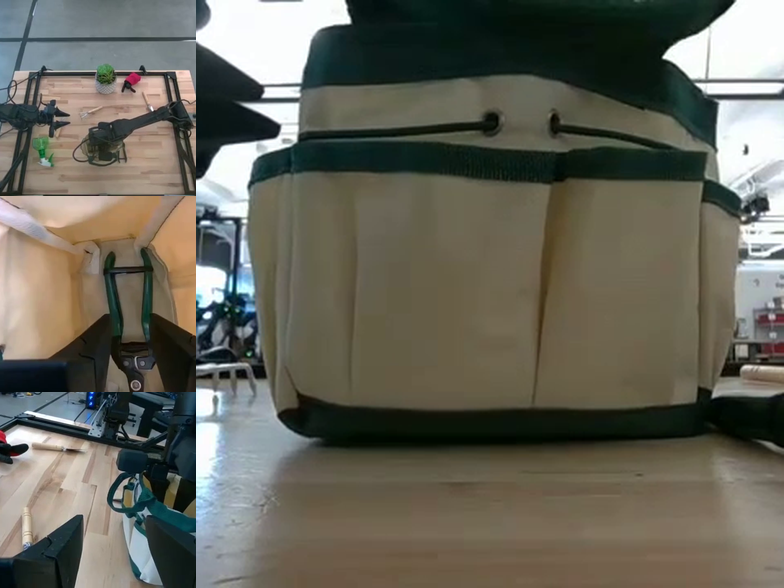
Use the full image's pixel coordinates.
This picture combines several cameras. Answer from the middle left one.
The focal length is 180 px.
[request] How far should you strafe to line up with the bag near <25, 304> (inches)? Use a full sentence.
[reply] The arm's lateral step to align the jaws with the bag near <25, 304> is 2.5 in left.
